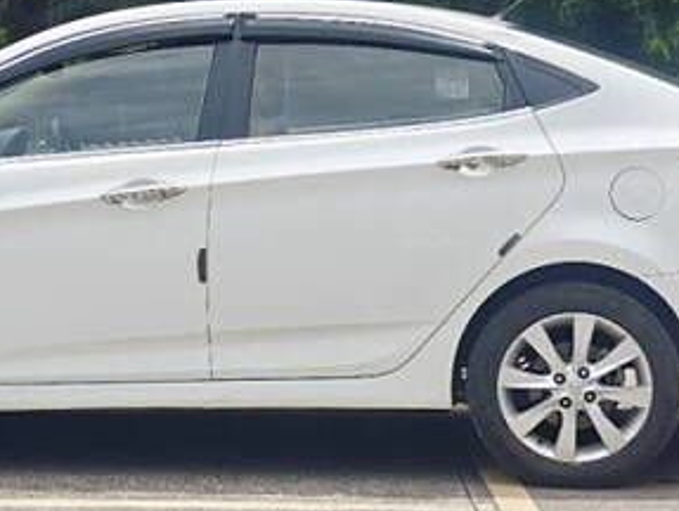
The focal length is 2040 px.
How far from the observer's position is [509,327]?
6996mm

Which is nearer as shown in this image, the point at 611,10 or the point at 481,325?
the point at 481,325

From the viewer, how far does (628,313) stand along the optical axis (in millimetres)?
6987

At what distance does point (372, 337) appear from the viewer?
7.06 m

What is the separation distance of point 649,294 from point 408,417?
1.65 metres

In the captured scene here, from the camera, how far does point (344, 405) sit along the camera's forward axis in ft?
23.3

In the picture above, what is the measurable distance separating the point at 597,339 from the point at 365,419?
1.61 m

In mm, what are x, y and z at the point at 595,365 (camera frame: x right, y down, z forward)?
(864, 374, 7009)

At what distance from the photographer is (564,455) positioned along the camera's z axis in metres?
7.03

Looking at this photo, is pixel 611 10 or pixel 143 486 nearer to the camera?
pixel 143 486

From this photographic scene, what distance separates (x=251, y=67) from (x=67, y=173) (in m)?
0.76

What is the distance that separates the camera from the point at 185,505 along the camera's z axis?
6.80 metres

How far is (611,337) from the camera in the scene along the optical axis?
701cm

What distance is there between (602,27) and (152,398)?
58.5 feet

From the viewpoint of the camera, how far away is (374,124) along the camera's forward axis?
716 cm

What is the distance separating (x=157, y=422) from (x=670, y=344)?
88.3 inches

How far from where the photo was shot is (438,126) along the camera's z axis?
23.4 feet

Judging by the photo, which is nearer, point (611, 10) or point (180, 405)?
point (180, 405)

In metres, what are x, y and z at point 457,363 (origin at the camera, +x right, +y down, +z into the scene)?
(0.41, 0.37, 7.12)

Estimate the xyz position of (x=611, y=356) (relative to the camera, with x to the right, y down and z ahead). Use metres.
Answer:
(0.92, 0.34, 6.99)

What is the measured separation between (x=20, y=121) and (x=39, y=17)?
53.5 feet
